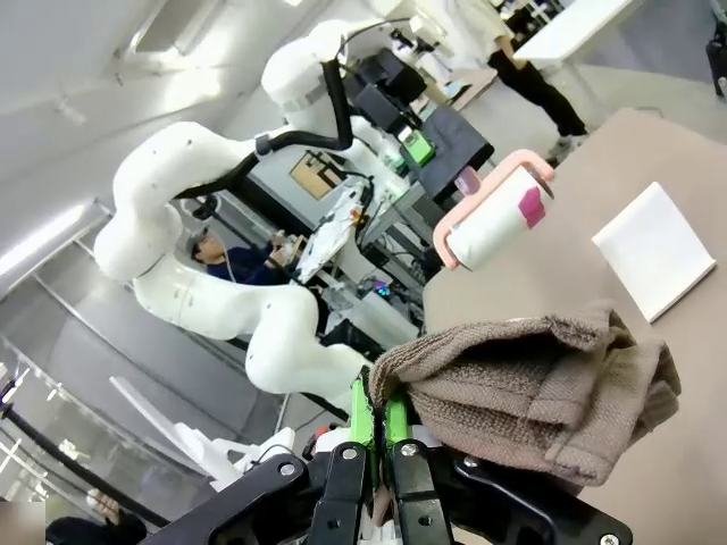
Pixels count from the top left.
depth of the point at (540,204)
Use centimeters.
Approximately 34.5 centimeters.
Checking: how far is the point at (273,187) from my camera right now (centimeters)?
Approximately 536.6 centimeters.
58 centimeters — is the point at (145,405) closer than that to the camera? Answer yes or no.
No.
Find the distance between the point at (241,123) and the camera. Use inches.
Approximately 203.4 inches.
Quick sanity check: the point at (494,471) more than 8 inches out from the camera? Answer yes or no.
No.
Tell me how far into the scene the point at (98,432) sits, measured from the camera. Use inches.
Approximately 96.8 inches.
